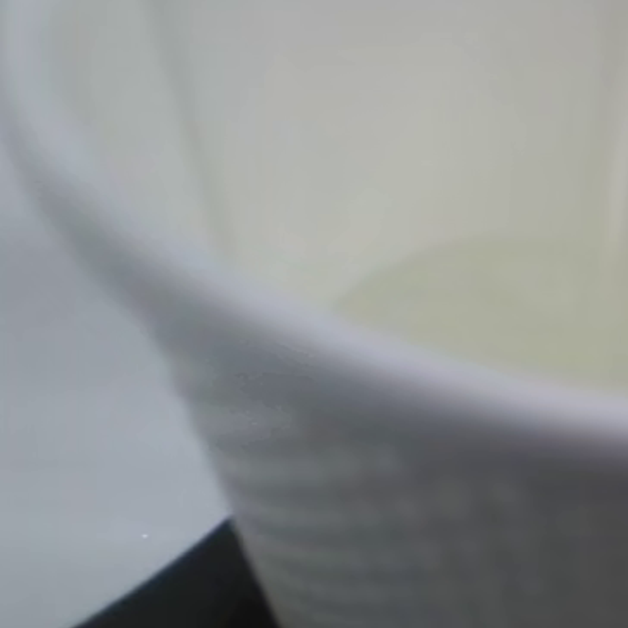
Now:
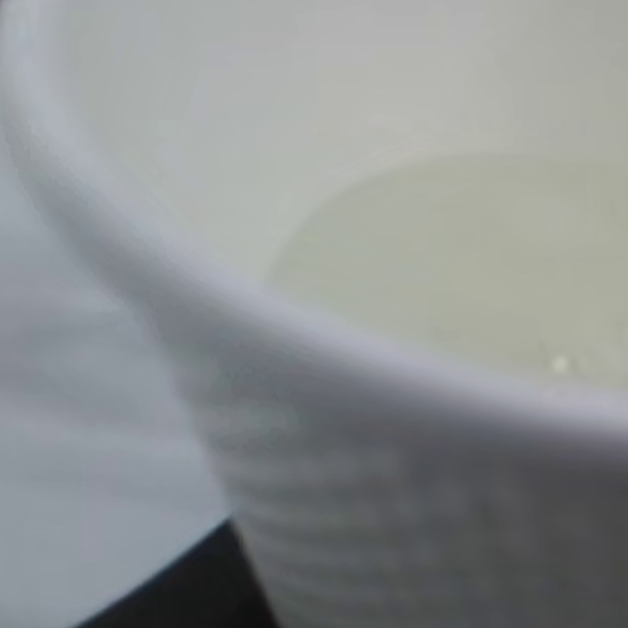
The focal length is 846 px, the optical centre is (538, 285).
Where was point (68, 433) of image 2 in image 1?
out of view
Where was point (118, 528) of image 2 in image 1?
[4, 545]
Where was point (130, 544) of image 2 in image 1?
[17, 560]
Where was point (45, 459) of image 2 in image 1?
out of view
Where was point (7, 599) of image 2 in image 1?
out of view
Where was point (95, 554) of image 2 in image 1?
out of view
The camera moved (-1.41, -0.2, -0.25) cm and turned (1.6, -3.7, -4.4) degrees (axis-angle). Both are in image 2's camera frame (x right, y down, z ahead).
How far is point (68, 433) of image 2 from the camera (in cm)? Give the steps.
Same point in image 1: out of view, so can't triangulate
Depth: about 22.1 cm
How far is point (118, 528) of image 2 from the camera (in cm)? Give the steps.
Same point in image 1: (4, 545)
Lens distortion: small
Without the rotation = (4, 545) rotated by (-1.6, 3.7, 4.4) degrees = (55, 522)
Shift in x = 55 - 118 = -63 px
Pixels from centre = 55 - 538 = -483 px
Depth = (focal length * move right - pixels from centre * move ahead) / shift = (846 * (-1.41) - (-483) * (-0.25)) / (-63) = (-1192.86 - 120.75) / (-63) = -1313.61 / (-63) = 20.9 cm
